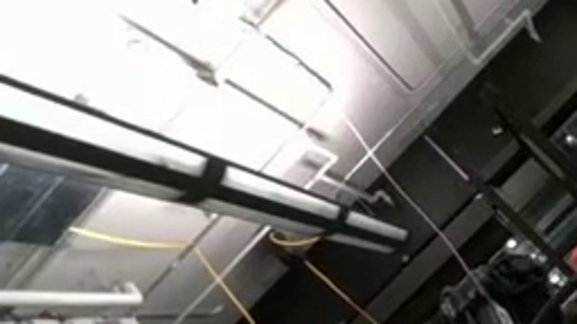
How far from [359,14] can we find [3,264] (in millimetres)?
2052

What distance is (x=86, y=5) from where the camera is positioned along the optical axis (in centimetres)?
269.7

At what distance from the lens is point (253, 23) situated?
3.305 meters

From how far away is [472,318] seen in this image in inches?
21.87

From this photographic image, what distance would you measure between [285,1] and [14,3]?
3.837ft

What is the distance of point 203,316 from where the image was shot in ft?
16.003

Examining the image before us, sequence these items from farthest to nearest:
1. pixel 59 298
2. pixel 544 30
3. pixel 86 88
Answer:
pixel 544 30, pixel 59 298, pixel 86 88

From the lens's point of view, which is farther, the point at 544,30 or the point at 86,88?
the point at 544,30

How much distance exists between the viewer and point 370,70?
166.27 inches

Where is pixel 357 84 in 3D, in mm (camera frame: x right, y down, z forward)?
(404, -435, 4217)

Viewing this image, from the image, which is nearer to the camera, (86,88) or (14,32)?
(14,32)

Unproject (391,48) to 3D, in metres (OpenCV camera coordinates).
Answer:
(0.595, -0.643, 4.215)

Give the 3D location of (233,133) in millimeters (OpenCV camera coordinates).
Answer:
(-244, -127, 3677)

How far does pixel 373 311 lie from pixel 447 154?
1.174 meters

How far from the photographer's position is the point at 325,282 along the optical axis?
488.9cm

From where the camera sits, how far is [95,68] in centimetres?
288.4

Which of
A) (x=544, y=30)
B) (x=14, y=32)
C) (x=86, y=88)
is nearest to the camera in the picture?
(x=14, y=32)

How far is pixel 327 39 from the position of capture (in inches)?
149.74

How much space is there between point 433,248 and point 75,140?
3275mm

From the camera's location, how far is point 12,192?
2404 millimetres

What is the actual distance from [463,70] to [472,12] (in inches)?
17.15

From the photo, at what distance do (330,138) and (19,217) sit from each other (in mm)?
2172
